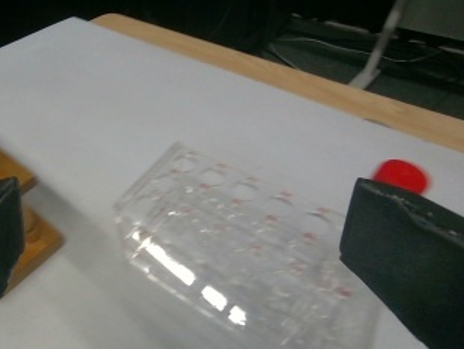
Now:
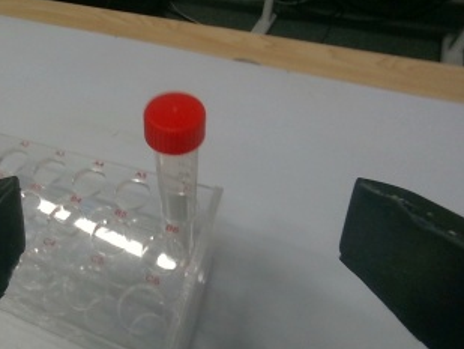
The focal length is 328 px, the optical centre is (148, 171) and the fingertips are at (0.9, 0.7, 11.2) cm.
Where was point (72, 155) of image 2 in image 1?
[263, 183]
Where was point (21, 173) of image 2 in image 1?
[220, 189]
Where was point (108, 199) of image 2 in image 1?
[296, 223]
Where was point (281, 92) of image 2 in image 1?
[418, 160]
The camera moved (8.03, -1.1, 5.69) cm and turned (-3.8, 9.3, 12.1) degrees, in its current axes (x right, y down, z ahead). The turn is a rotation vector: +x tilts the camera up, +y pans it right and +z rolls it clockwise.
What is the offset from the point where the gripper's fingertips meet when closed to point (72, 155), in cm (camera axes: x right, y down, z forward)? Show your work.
Same point in image 1: (263, 183)
Lens distortion: small
Corrected for the turn = (263, 183) rotated by (3.8, -9.3, -12.1) degrees = (204, 143)
Parallax in x = 204 − 72 = 132 px
Pixels from centre = 204 − 148 = 56 px
Depth = (focal length × move right − pixels from centre × move ahead) / parallax = (328 × 8.03 − 56 × 5.69) / 132 = (2633.84 − 318.64) / 132 = 2315.2 / 132 = 17.5 cm
Right of the camera = (x − centre x) × depth / focal length = (72 − 148) × 17.5 / 328 = -4.1 cm
Down from the camera = (y − centre y) × depth / focal length = (155 − 171) × 17.5 / 328 = -0.9 cm
Offset = (right, down, depth) − fingertips = (-4.1, -0.9, 17.5) − (0.9, 0.7, 11.2) = (-5.0, -1.6, 6.3) cm
Is that point where the fingertips would close? no
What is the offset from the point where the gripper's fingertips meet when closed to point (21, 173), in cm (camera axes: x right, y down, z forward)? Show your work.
Same point in image 1: (220, 189)
Lens distortion: small
Corrected for the turn = (220, 189) rotated by (3.8, -9.3, -12.1) degrees = (166, 158)
Parallax in x = 166 − 21 = 145 px
Pixels from centre = 166 − 148 = 18 px
Depth = (focal length × move right − pixels from centre × move ahead) / parallax = (328 × 8.03 − 18 × 5.69) / 145 = (2633.84 − 102.42) / 145 = 2531.42 / 145 = 17.5 cm
Right of the camera = (x − centre x) × depth / focal length = (21 − 148) × 17.5 / 328 = -6.8 cm
Down from the camera = (y − centre y) × depth / focal length = (173 − 171) × 17.5 / 328 = 0.1 cm
Offset = (right, down, depth) − fingertips = (-6.8, 0.1, 17.5) − (0.9, 0.7, 11.2) = (-7.7, -0.6, 6.3) cm
Is that point where the fingertips would close? no
